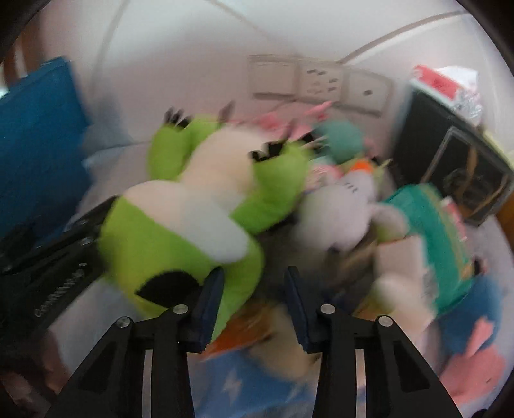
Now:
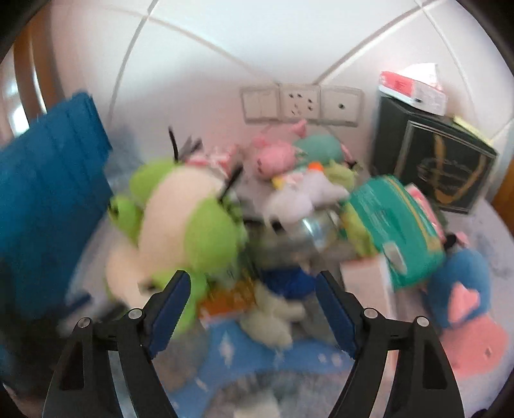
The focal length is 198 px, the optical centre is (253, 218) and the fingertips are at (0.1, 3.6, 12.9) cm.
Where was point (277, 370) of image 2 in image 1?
[289, 403]
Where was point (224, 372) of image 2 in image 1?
[228, 410]
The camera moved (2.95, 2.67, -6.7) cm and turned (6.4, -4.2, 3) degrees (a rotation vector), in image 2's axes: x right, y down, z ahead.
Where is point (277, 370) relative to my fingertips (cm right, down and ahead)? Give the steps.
Same point in image 1: (289, 403)
Lens distortion: too large to triangulate
Depth by eye ≈ 17.4 cm
Right of the camera ≈ 2.7 cm
Down from the camera ≈ 17.1 cm
From the fingertips = (right, down, depth) - fingertips = (2.7, 17.1, 17.4) - (0.1, 3.6, 12.9) = (2.6, 13.5, 4.5) cm
Would closing now pinch that exact spot? no
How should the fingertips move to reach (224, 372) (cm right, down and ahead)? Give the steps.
Same point in image 1: (228, 410)
Lens distortion: too large to triangulate
Depth by eye ≈ 17.2 cm
Right of the camera ≈ -3.4 cm
Down from the camera ≈ 17.4 cm
From the fingertips = (right, down, depth) - fingertips = (-3.4, 17.4, 17.2) - (0.1, 3.6, 12.9) = (-3.5, 13.8, 4.3) cm
Would closing now pinch that exact spot? no
